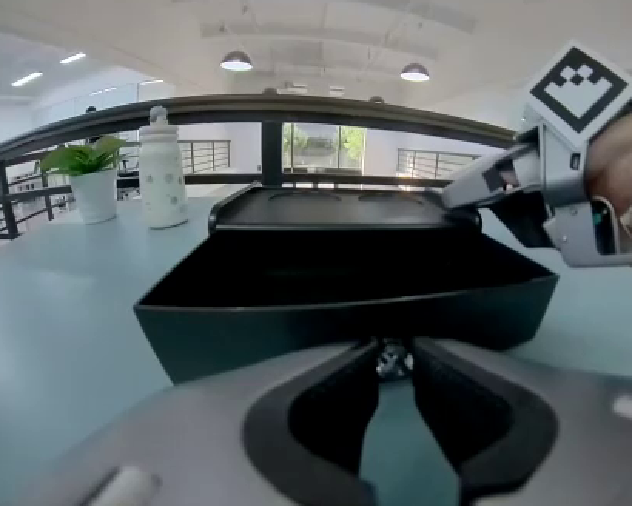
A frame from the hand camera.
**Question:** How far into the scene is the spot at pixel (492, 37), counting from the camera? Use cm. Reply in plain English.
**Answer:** In this image, the depth of the spot at pixel (492, 37) is roughly 230.8 cm.

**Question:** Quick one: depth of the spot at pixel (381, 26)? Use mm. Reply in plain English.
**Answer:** The range from the camera to the spot at pixel (381, 26) is 3246 mm.

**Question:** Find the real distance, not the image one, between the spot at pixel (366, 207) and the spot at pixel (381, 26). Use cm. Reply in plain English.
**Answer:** Measured point to point, the spot at pixel (366, 207) and the spot at pixel (381, 26) are 542.7 cm apart.

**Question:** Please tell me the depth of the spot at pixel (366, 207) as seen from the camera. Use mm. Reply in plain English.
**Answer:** The camera sees the spot at pixel (366, 207) at a depth of 220 mm.

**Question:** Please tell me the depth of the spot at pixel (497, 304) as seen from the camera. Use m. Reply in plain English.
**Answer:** In this image, the depth of the spot at pixel (497, 304) is roughly 0.111 m.

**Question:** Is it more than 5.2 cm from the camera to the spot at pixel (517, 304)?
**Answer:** Yes

